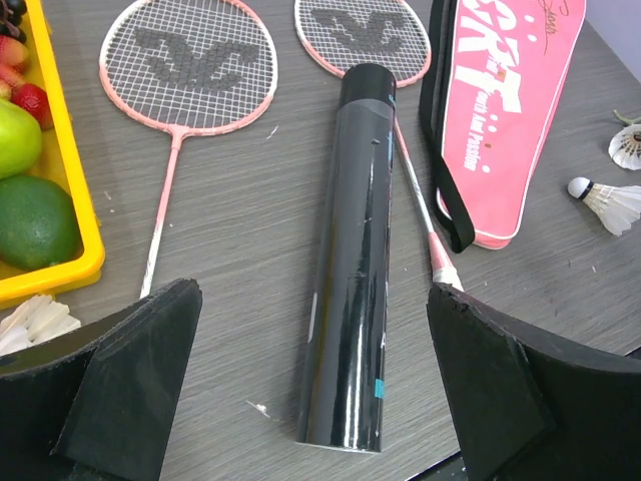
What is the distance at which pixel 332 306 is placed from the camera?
0.324m

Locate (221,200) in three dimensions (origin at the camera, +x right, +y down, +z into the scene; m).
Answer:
(-0.101, -0.043, 0.399)

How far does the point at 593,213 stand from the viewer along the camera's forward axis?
51.5cm

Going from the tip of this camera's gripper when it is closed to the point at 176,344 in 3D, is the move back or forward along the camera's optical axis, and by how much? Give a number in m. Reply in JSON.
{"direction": "back", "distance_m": 0.022}

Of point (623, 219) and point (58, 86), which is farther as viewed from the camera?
point (623, 219)

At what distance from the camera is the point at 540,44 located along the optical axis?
0.630 meters

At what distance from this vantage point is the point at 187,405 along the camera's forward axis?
0.316 meters

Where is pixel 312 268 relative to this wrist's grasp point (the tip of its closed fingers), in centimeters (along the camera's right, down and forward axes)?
(-0.5, 0.7, 24.2)

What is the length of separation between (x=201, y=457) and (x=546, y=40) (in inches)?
29.87

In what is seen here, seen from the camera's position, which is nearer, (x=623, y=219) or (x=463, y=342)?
(x=463, y=342)

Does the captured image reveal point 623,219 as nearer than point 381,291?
No

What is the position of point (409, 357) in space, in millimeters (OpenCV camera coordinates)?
(84, 109, 376)

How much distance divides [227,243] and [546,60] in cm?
57.9

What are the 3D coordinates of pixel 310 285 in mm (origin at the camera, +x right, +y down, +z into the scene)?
(-10, 41, 384)

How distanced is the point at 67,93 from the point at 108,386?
0.436m

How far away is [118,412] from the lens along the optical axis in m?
0.091

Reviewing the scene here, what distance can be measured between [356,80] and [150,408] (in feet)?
1.344

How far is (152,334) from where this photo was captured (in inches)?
4.29

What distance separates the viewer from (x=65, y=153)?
316mm

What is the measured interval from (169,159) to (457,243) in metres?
0.316

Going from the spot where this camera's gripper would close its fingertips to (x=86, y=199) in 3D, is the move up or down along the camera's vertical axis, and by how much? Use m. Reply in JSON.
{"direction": "up", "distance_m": 0.052}

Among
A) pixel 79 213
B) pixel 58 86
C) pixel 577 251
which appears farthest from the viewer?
pixel 577 251

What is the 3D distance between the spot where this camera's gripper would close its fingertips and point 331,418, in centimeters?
17.1

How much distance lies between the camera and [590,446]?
2.51 inches

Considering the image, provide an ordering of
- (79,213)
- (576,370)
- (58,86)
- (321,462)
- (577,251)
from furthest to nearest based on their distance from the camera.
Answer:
(577,251), (58,86), (321,462), (79,213), (576,370)

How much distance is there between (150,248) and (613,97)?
74.1 centimetres

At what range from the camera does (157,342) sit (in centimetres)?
11.2
